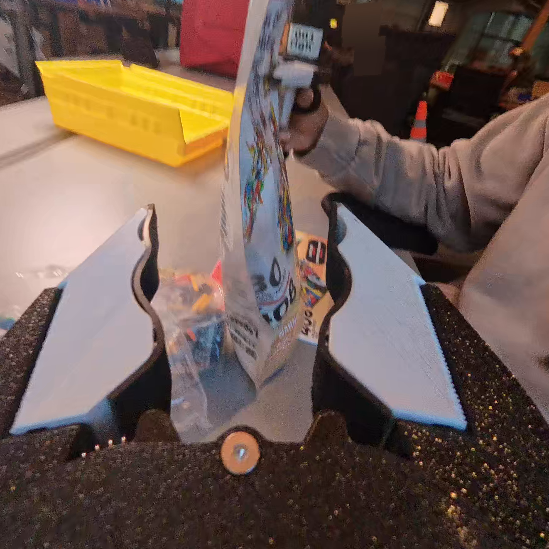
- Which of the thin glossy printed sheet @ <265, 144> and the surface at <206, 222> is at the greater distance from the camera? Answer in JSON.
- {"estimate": "surface at <206, 222>"}
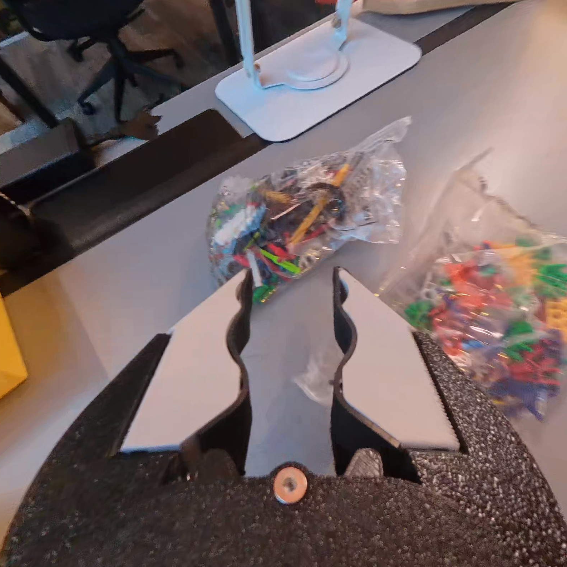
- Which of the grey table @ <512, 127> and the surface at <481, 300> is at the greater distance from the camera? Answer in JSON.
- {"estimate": "grey table @ <512, 127>"}
